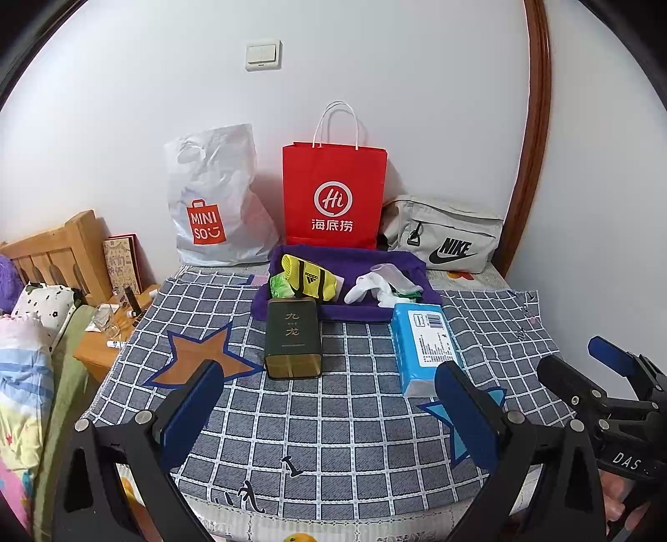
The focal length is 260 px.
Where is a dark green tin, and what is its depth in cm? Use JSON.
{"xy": [293, 338], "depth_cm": 35.0}
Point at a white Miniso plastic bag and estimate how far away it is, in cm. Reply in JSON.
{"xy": [213, 200], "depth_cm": 45.4}
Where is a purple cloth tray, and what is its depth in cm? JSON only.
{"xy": [367, 259], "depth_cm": 61.9}
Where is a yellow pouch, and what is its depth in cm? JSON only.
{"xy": [309, 282], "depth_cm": 44.4}
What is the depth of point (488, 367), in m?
0.38
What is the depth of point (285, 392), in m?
0.35
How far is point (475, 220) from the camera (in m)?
0.59
